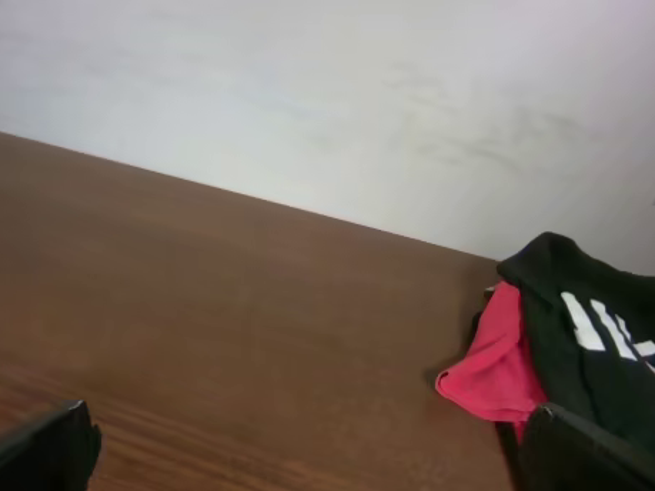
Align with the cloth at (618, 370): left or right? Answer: right
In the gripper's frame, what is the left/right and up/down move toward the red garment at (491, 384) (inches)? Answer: right: 5.7 in, then down: 6.9 in
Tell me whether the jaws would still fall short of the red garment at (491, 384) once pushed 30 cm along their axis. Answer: no
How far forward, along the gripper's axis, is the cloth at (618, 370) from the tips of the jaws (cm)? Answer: about 22.2 cm
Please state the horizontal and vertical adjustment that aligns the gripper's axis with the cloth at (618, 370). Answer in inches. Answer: right: 9.6 in, then down: 6.3 in
